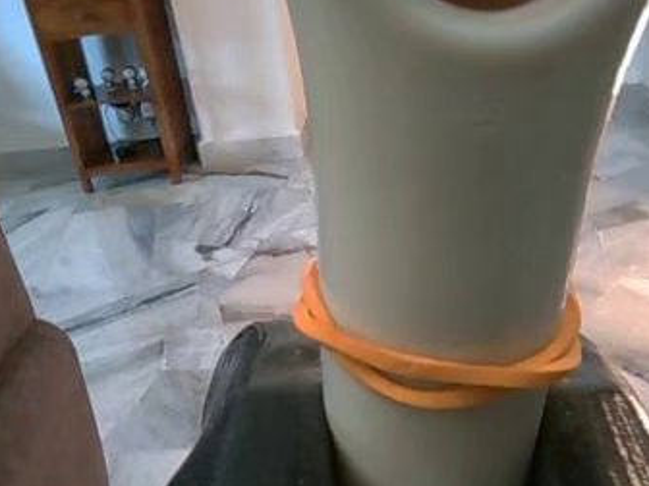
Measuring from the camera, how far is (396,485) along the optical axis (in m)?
0.07

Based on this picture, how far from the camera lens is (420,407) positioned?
0.205ft

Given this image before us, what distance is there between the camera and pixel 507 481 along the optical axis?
70mm

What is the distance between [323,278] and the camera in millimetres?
66

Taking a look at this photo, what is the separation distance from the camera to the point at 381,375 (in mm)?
63

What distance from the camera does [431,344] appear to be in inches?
2.39

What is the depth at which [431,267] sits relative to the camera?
2.32 inches

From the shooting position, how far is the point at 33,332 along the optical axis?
0.85 meters
